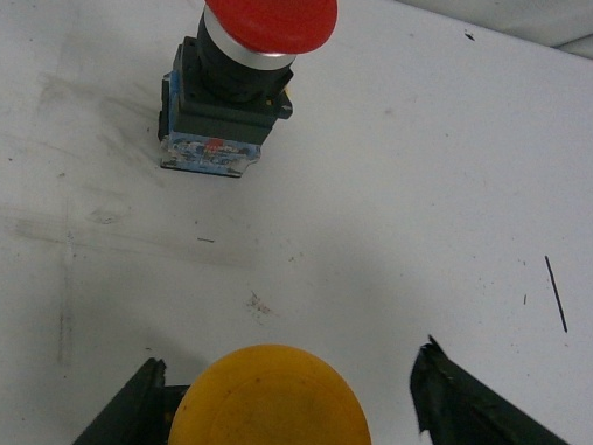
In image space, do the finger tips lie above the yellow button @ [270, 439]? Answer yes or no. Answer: Yes.
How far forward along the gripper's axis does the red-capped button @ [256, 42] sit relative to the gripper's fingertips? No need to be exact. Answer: ~5 cm.
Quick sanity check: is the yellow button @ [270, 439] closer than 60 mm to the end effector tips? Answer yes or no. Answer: Yes.
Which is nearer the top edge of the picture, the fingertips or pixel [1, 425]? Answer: The fingertips.
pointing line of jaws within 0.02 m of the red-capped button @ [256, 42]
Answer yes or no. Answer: No.
